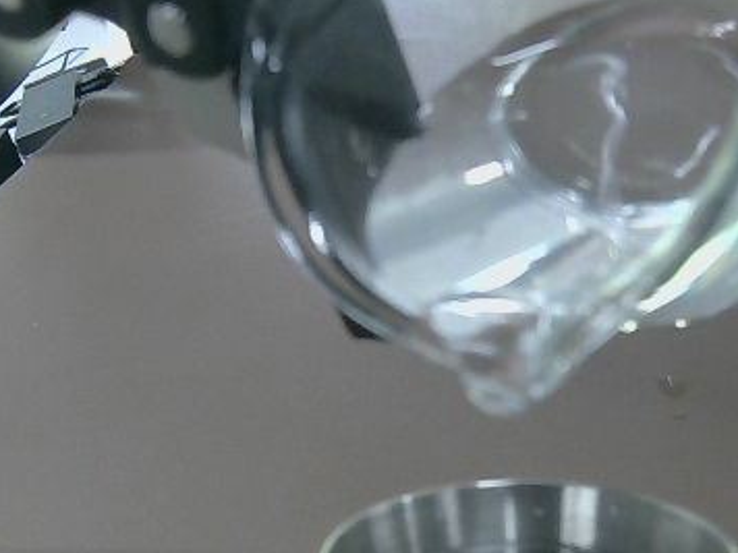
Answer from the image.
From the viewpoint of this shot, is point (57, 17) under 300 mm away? Yes.
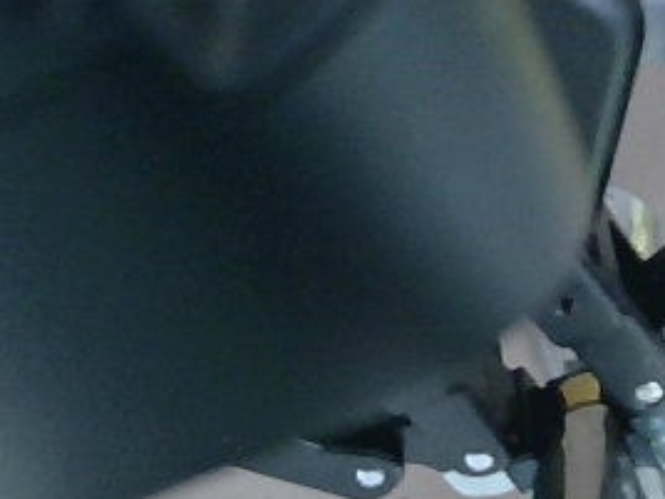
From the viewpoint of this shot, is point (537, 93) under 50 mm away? No.
